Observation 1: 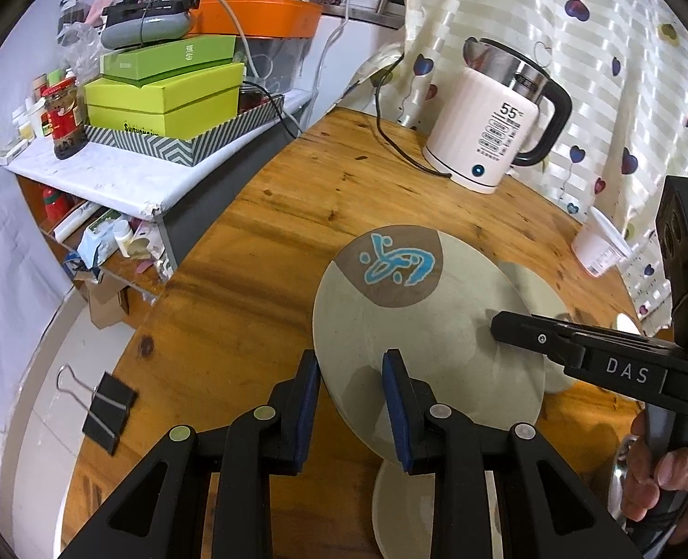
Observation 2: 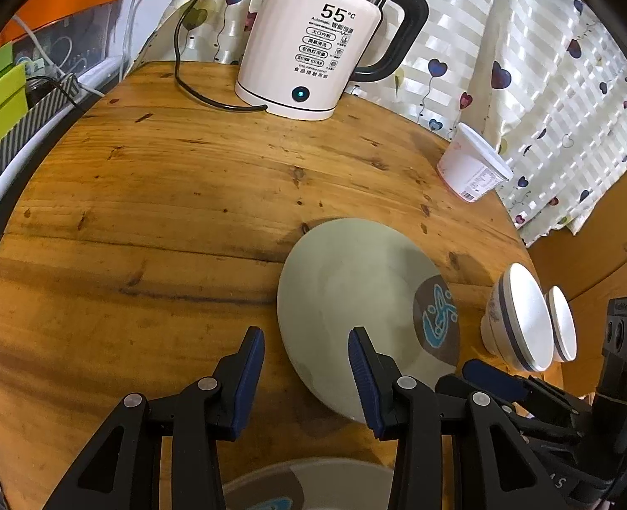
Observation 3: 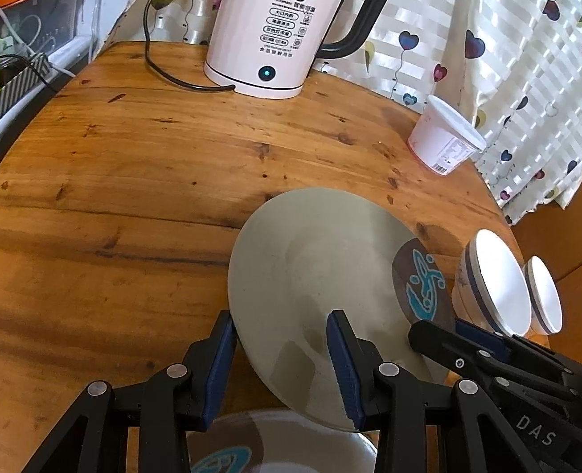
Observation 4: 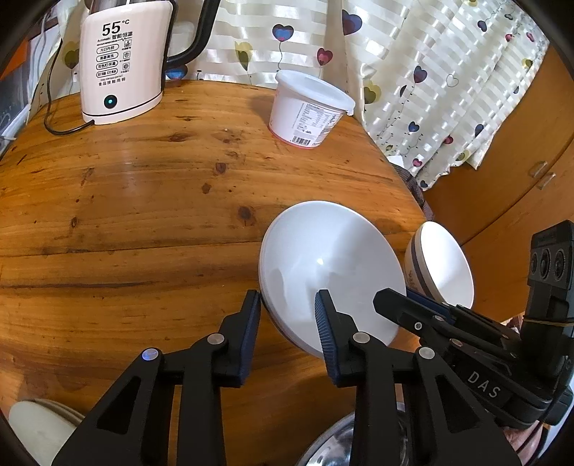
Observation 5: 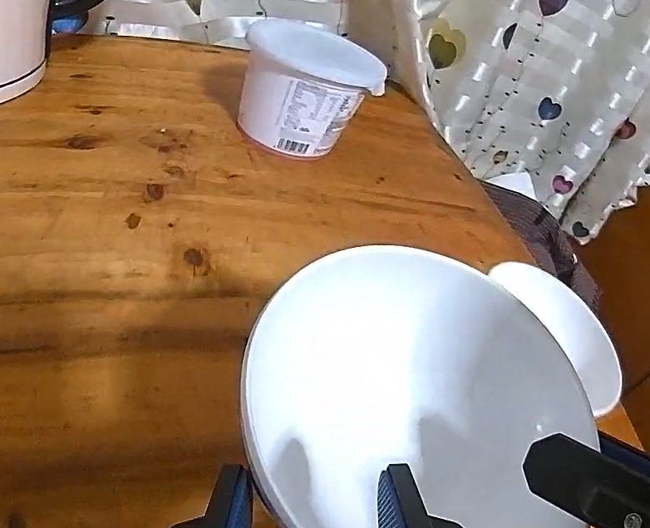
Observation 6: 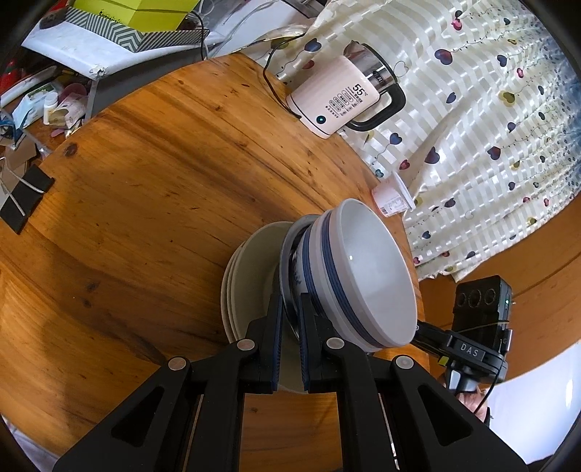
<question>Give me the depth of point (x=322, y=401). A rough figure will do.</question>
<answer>18 cm</answer>
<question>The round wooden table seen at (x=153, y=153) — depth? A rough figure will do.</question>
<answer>16 cm</answer>
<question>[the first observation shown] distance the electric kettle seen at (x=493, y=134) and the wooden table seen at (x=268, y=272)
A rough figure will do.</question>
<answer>35 cm</answer>
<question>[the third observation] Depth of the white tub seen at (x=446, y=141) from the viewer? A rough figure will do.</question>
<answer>33 cm</answer>
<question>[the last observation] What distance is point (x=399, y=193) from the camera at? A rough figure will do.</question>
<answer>50 cm</answer>
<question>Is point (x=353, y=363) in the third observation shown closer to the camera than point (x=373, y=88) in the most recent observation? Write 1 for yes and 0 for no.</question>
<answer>1</answer>
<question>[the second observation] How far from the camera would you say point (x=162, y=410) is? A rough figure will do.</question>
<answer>6 cm</answer>
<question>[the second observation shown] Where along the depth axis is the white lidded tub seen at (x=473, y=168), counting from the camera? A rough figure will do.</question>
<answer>30 cm</answer>
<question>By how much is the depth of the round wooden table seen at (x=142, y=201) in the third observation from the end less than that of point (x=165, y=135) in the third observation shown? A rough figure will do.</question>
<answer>5 cm</answer>
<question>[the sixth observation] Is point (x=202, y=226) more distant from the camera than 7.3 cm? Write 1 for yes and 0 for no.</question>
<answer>1</answer>
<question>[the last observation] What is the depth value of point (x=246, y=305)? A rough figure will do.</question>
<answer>14 cm</answer>
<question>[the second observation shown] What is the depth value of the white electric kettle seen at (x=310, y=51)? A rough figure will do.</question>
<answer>21 cm</answer>
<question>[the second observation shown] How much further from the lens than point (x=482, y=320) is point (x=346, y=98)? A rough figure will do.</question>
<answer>17 cm</answer>
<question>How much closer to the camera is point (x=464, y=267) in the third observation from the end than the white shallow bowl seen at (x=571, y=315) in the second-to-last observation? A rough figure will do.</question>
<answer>11 cm</answer>
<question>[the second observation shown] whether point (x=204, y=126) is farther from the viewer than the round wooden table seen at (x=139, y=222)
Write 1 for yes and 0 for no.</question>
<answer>1</answer>
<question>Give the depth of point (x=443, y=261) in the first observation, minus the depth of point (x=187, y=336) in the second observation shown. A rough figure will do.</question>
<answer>5 cm</answer>
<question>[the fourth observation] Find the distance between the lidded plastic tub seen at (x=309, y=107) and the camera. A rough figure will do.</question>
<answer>24 cm</answer>
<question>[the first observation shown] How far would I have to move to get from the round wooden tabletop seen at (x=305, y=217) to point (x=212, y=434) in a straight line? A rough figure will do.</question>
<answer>22 cm</answer>
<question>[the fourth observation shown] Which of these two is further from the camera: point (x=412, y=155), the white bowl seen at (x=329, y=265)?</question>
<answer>point (x=412, y=155)</answer>
